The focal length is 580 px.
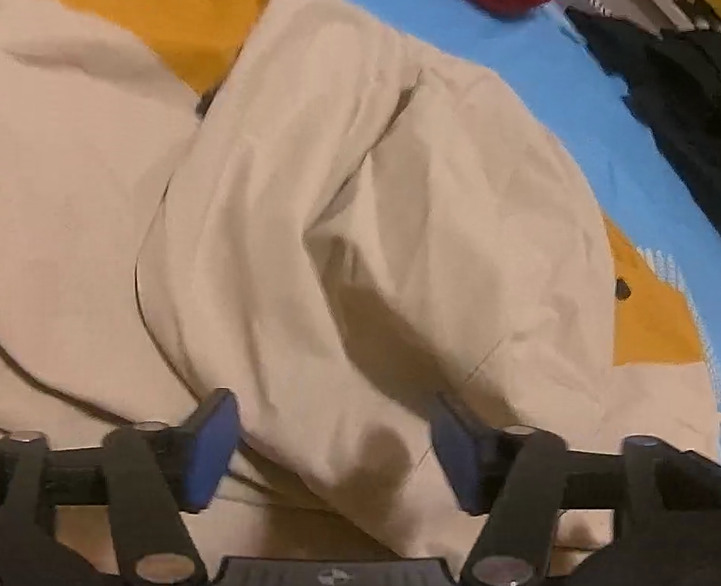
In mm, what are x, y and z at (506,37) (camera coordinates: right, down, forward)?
(167, -285, 584)

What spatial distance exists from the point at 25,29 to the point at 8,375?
0.15 m

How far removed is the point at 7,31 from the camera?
0.19 meters

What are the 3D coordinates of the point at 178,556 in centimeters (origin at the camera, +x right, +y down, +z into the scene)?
(-2.2, 3.2, 6.2)

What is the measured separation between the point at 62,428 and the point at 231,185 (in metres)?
0.11

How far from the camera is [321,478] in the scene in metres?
0.18

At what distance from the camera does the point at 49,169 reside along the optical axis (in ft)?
0.60

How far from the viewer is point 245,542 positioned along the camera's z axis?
0.581 ft

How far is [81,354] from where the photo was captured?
0.17 meters

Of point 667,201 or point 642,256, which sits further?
point 667,201

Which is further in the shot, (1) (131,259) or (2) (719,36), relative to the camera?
(2) (719,36)

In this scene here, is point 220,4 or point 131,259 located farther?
point 220,4

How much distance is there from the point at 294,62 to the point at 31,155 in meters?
0.12

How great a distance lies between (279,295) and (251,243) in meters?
0.02

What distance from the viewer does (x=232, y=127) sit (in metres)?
0.22

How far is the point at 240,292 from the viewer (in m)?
0.20

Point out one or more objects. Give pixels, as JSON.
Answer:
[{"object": "beige garment", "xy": [355, 212]}]

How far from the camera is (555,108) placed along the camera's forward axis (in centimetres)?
55.6
